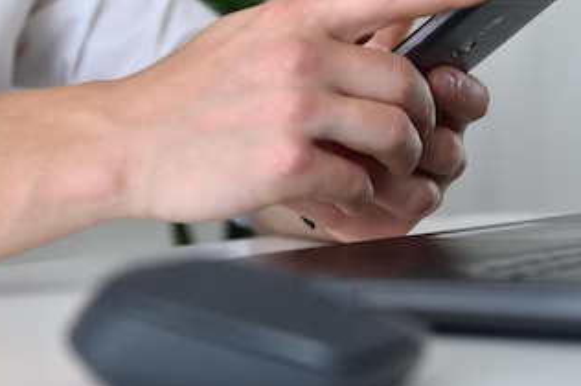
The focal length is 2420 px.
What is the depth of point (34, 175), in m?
1.004
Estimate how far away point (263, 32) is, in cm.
98.0
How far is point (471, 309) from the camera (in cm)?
78.9
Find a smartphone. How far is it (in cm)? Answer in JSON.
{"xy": [478, 24], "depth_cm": 100.7}
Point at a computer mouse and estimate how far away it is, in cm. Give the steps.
Pixel: (239, 335)
Edge pixels: (74, 324), (420, 353)
Span in pixels = √((420 − 74)² + (353 − 324)²) = 347 px
Physical span ≈ 10.2 cm
Distance from the camera = focal length × physical span ÷ span in pixels = 2420 × 10.2 ÷ 347 = 71.1 cm
